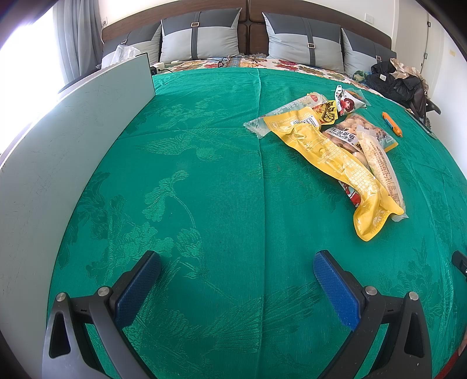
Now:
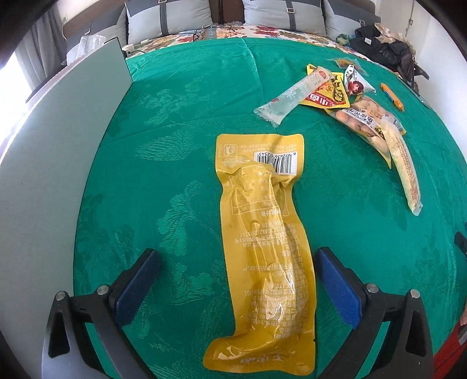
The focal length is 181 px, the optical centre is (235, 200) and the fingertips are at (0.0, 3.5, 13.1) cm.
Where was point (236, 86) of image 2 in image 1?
[238, 106]
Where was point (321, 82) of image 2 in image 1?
[312, 104]
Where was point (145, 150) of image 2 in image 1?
[151, 145]
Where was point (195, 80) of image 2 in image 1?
[206, 99]
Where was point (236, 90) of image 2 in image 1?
[237, 109]
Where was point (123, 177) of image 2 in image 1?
[129, 162]
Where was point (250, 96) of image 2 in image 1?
[247, 115]
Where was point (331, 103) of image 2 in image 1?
[318, 122]
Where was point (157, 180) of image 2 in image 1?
[154, 166]
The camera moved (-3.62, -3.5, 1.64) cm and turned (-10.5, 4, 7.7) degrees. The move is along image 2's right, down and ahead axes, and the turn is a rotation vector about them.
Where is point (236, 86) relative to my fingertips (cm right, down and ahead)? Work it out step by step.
Match in image 1: (238, 106)
Lens distortion: too large to triangulate
Depth ≈ 19.8 cm
Right of the camera ≈ 0.1 cm
Down from the camera ≈ -14.7 cm
Offset = (right, down, depth) − fingertips = (0.1, -14.7, 19.8) − (0.0, 3.5, 13.1) = (0.1, -18.2, 6.7) cm
Between the fingers? no
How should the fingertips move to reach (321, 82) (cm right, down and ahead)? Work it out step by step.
Match in image 1: (312, 104)
Lens distortion: too large to triangulate
Depth ≈ 17.1 cm
Right of the camera ≈ 10.8 cm
Down from the camera ≈ -14.9 cm
Offset = (right, down, depth) − fingertips = (10.8, -14.9, 17.1) − (0.0, 3.5, 13.1) = (10.8, -18.4, 4.0) cm
Between the fingers? no
